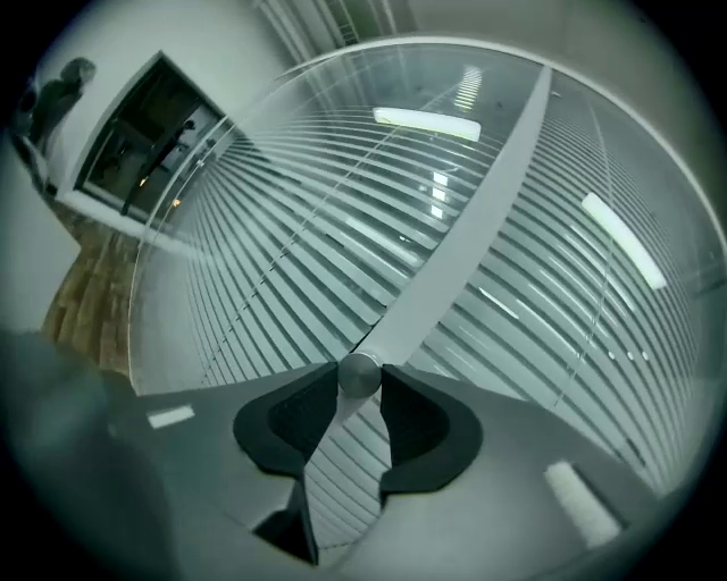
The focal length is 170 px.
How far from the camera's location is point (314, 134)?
0.272 metres

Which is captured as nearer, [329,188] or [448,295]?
[448,295]

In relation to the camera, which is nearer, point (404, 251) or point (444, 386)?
point (444, 386)

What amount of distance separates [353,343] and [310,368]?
6.2cm

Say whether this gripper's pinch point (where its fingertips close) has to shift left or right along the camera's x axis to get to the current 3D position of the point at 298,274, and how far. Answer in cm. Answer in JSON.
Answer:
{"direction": "left", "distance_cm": 7.1}

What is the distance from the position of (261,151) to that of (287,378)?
513 mm

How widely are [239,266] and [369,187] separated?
0.739ft

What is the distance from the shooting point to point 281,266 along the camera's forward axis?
205 millimetres

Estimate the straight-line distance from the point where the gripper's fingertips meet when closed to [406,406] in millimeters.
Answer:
41

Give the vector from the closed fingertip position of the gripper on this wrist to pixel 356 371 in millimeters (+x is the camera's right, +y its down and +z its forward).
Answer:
(1, 8, 9)

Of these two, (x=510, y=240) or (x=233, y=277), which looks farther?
(x=233, y=277)

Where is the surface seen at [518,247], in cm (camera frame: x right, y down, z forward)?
(14.0, -3.5, 12.3)

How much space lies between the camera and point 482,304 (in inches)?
4.92

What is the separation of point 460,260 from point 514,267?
0.197 feet

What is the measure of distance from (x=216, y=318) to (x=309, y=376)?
0.796 feet

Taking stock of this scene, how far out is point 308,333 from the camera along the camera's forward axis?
0.565 feet

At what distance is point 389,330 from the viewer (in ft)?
0.392

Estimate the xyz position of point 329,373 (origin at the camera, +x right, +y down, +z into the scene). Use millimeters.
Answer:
(-21, 54, 99)

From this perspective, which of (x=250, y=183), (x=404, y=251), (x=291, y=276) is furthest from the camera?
(x=250, y=183)

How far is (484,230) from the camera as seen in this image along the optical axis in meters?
0.115

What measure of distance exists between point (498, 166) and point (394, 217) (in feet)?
0.394

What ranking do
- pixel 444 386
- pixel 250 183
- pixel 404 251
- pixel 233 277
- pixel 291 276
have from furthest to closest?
pixel 250 183 → pixel 233 277 → pixel 291 276 → pixel 404 251 → pixel 444 386

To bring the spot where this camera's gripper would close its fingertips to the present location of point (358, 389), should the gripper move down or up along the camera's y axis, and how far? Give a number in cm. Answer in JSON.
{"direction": "down", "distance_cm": 2.2}

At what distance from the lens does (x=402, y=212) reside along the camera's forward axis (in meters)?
0.173

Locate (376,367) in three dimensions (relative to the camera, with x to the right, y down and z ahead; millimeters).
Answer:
(9, 57, 114)

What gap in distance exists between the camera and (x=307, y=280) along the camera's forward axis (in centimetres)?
18.7

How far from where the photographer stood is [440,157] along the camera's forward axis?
17.6cm
